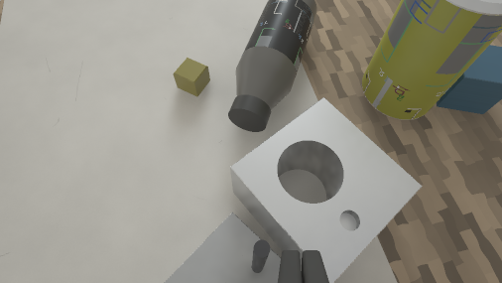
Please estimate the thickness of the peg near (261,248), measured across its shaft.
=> 0.007 m.
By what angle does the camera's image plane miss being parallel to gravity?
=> 63 deg.
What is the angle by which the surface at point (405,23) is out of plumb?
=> 0 deg.
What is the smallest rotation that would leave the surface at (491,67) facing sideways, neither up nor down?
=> 90 deg.
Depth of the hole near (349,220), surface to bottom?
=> 0.007 m.
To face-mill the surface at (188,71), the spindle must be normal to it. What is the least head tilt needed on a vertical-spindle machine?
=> 1 deg.
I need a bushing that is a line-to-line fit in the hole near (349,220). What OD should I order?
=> 0.012 m.
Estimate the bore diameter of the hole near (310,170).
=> 0.041 m.
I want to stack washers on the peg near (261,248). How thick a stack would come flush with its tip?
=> 0.070 m.
